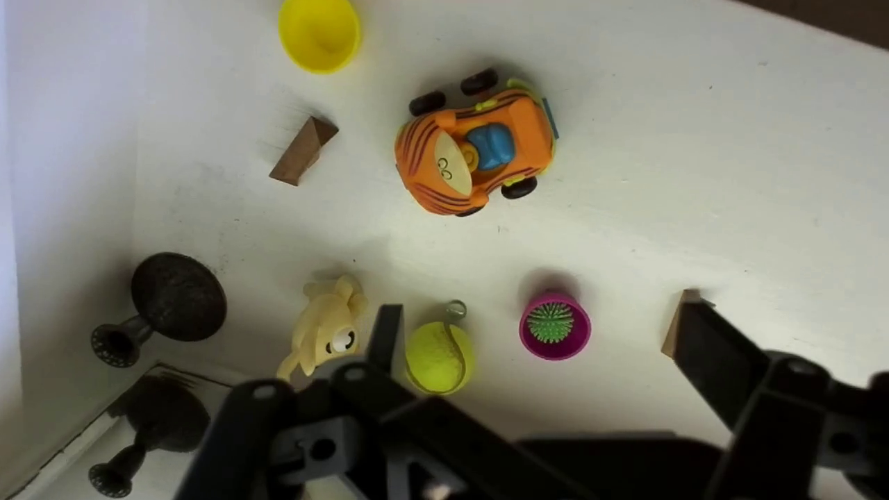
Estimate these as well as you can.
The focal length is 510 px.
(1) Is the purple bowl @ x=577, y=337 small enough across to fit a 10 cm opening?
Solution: Yes.
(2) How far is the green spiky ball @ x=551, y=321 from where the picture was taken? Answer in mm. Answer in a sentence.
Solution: The z-distance from the camera to the green spiky ball @ x=551, y=321 is 444 mm.
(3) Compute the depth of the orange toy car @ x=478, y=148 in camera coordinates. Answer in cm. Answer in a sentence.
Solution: The camera sees the orange toy car @ x=478, y=148 at a depth of 36.1 cm.
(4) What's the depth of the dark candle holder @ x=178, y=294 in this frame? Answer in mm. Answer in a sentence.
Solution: The dark candle holder @ x=178, y=294 appears at a camera distance of 503 mm.
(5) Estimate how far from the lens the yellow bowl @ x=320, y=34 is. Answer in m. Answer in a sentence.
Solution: Measured from the camera, the yellow bowl @ x=320, y=34 is 0.385 m away.
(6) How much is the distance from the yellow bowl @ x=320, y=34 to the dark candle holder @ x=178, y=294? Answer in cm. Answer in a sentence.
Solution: In the real scene, the yellow bowl @ x=320, y=34 and the dark candle holder @ x=178, y=294 are separated by 29.2 cm, point to point.
